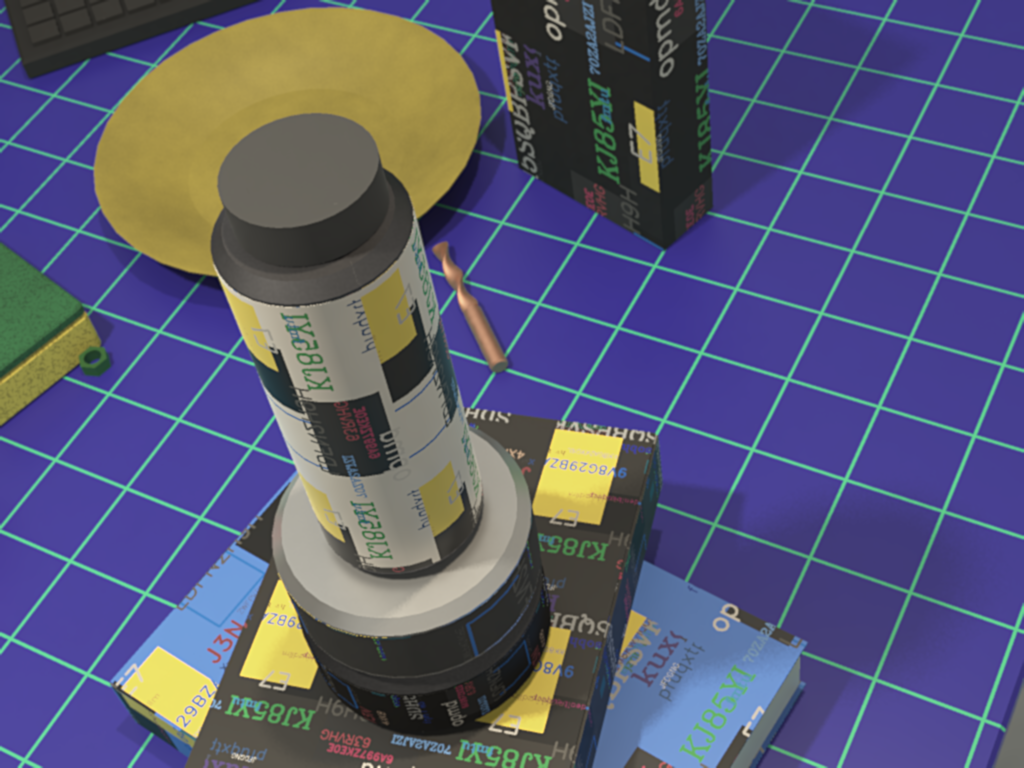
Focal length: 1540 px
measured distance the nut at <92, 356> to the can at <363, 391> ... 37 centimeters
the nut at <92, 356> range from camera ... 74 centimeters
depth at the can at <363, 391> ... 41 centimeters
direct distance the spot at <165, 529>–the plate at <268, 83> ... 29 centimeters
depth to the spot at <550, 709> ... 52 centimeters
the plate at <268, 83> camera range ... 84 centimeters
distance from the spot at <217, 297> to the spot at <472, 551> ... 32 centimeters
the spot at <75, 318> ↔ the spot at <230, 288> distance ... 36 centimeters
